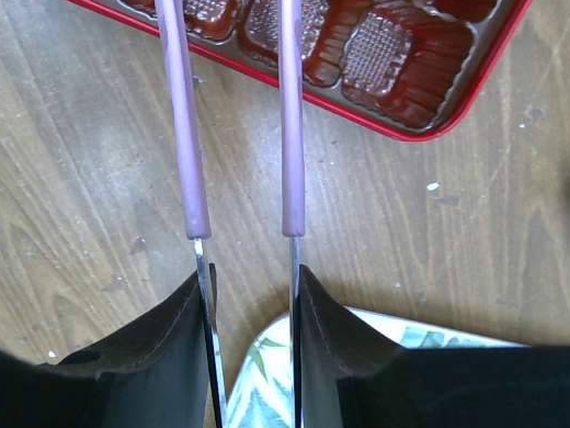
In this image, which is closer: pixel <93, 210> or pixel <435, 244>? pixel <93, 210>
Is pixel <494, 58> in front of pixel <339, 329>, as seen from the camera? no
What is the depth value of pixel <3, 303>? 23.2 centimetres
